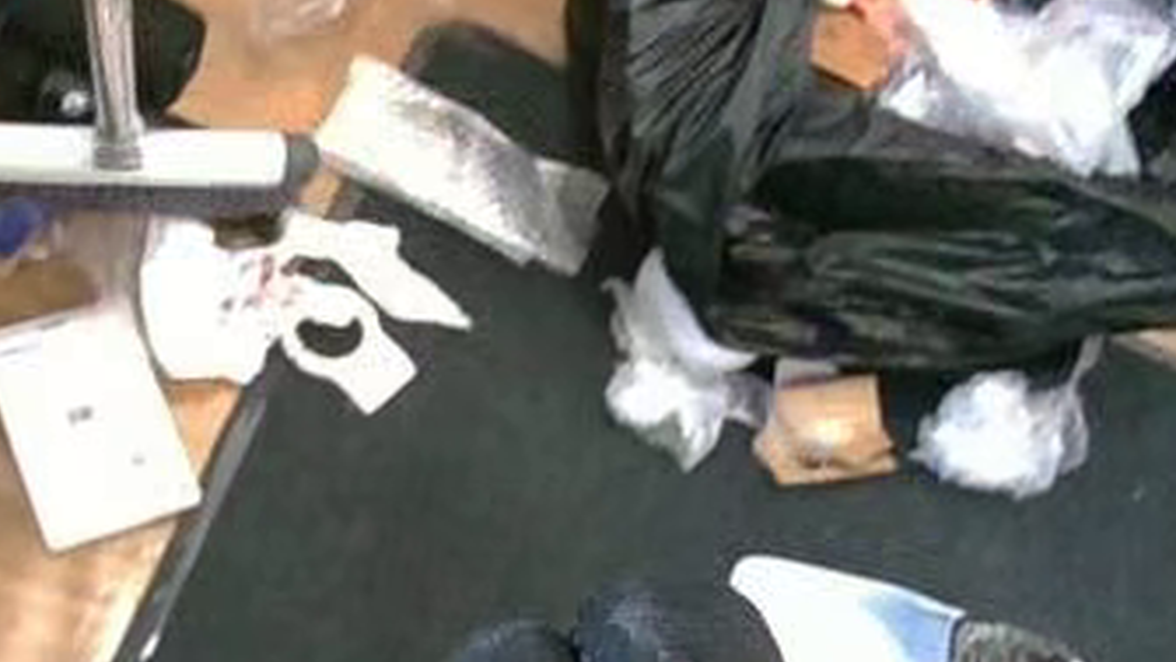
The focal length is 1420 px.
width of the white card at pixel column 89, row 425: 9.1 centimetres
